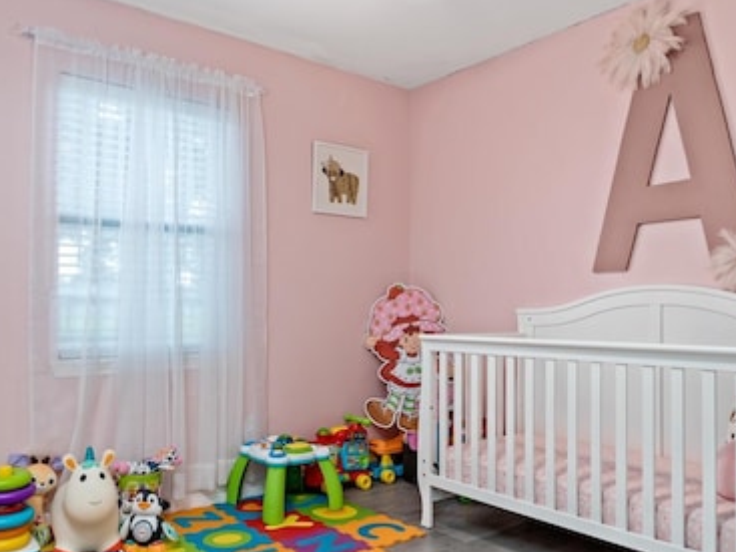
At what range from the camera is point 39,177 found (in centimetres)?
242

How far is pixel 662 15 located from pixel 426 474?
7.16 ft

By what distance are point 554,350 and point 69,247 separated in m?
1.97

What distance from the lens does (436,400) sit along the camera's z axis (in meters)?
2.74

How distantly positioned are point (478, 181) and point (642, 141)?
0.89 m

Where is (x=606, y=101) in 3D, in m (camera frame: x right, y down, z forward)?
(1.07, -0.78, 2.98)

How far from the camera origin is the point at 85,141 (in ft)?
8.39

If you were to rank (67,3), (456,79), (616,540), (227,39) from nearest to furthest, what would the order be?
(616,540) → (67,3) → (227,39) → (456,79)

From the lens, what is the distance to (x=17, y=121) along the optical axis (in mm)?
2403

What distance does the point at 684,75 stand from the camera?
274 centimetres

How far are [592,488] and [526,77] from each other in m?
2.09

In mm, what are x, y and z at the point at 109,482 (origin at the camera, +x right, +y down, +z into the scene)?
(-967, 771, 2162)

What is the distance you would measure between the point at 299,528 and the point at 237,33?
2353 mm

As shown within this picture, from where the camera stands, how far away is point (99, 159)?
2.58 metres

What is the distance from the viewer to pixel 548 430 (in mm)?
2287

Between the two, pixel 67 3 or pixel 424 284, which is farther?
pixel 424 284

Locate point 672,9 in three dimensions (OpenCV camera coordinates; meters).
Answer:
(1.25, -1.09, 2.79)

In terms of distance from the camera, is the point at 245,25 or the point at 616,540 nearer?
the point at 616,540

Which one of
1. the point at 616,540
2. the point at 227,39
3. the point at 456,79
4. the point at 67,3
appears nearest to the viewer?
the point at 616,540

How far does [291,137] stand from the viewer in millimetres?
3321

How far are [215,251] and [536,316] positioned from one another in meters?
1.59

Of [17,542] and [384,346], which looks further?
[384,346]

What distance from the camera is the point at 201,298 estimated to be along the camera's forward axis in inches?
112
